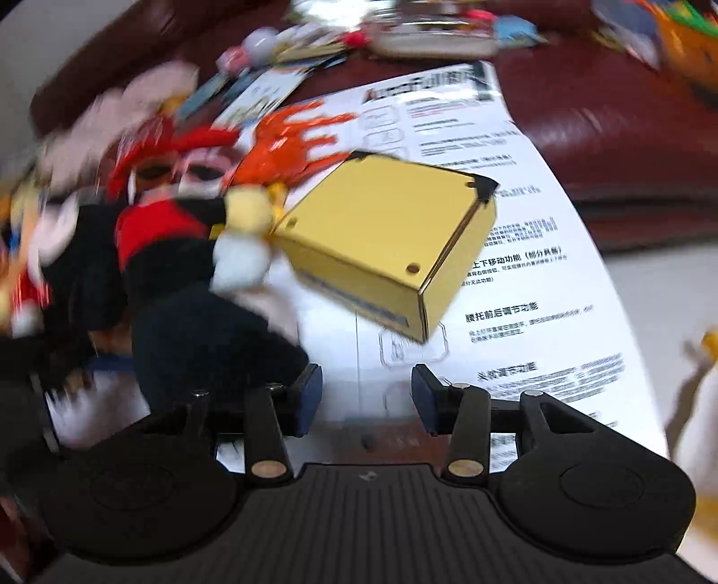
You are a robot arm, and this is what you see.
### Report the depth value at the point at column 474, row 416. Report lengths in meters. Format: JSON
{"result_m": 0.077}

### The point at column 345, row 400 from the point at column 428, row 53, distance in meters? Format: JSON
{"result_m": 0.597}

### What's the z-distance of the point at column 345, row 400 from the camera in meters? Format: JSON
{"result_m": 0.199}

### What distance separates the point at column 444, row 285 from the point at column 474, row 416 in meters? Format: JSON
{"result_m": 0.110}

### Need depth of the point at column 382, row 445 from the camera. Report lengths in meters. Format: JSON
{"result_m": 0.161}

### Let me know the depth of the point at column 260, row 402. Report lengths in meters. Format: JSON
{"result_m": 0.083}

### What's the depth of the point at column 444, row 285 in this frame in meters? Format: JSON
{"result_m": 0.180}

